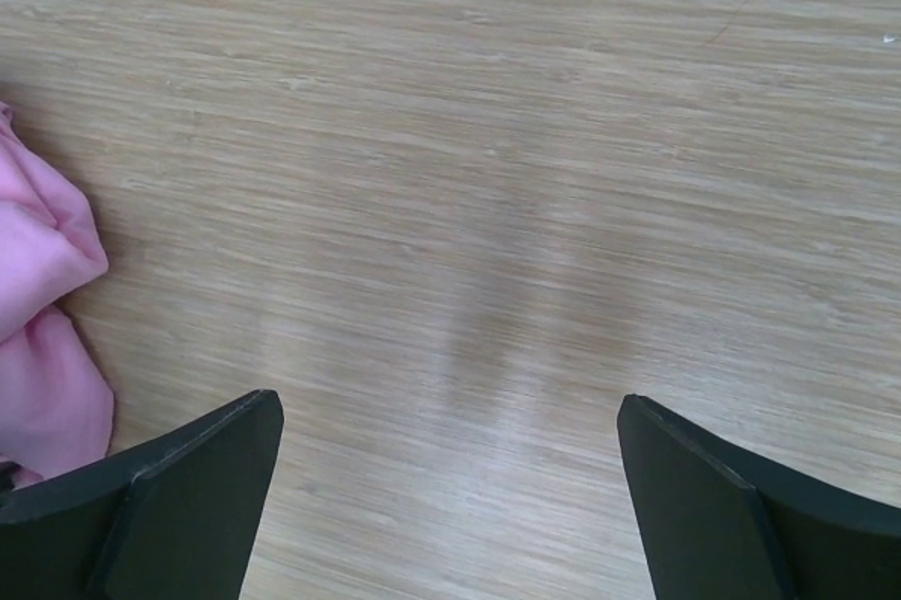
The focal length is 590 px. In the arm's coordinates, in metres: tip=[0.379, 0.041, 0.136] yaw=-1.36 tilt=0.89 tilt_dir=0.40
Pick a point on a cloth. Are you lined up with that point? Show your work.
Cloth: pixel (41, 401)
Spot straight below the gripper: (507, 375)
Offset right in the picture ~ -0.240 m
Offset up in the picture ~ -0.019 m
Picture right, in the arm's axes = (cos(yaw), sin(yaw)) = (cos(-1.36), sin(-1.36)) = (0.209, -0.978)
Picture up, in the arm's axes = (-sin(yaw), cos(yaw)) = (0.978, 0.209)
Move = offset right * picture right + offset up * picture up = -0.240 * (0.209, -0.978) + (-0.019) * (0.978, 0.209) = (-0.069, 0.231) m
New position = tip + move = (0.379, 0.041) + (-0.069, 0.231) = (0.310, 0.272) m
Distance to move = sqrt((-0.069)**2 + 0.231**2) = 0.241 m
Lined up (within 0.02 m)? 0.241 >= 0.02, so no
